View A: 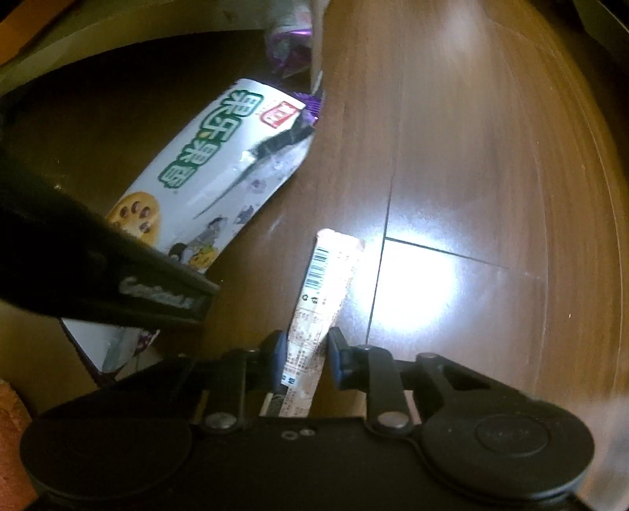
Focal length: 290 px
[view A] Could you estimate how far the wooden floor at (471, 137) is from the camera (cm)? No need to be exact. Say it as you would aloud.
twenty-two centimetres
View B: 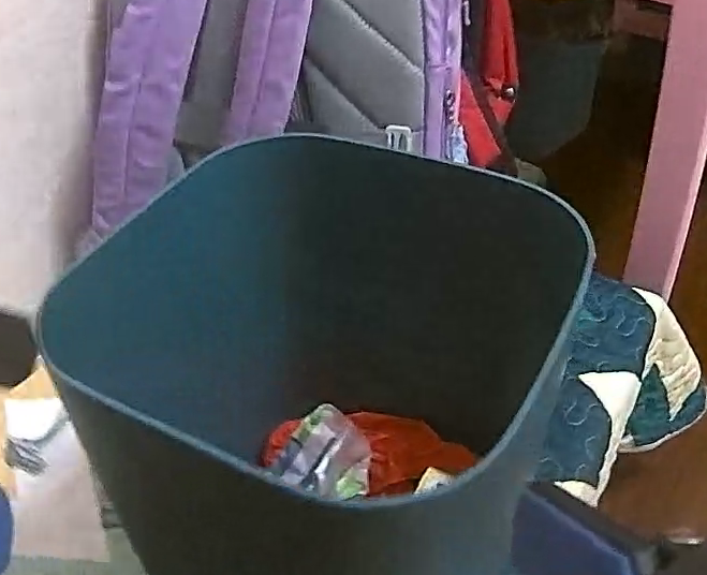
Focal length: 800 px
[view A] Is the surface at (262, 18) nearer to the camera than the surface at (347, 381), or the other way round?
the surface at (347, 381)
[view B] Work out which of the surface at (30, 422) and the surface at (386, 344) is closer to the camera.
the surface at (386, 344)
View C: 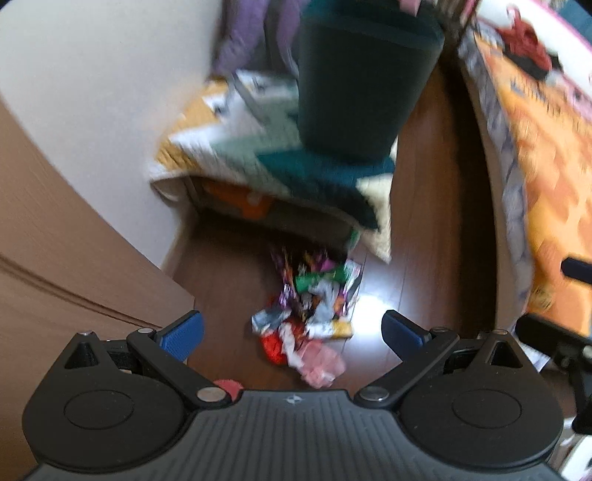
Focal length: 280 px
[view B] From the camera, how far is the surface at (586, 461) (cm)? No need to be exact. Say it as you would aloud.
sixty-one centimetres
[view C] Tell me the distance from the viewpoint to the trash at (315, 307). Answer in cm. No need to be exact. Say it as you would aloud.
seventy-one centimetres
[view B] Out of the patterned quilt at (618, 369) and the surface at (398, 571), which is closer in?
the surface at (398, 571)
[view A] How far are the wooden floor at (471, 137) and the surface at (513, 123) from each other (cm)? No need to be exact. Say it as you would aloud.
seven centimetres
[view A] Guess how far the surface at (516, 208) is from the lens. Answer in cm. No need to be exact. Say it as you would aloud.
twenty centimetres
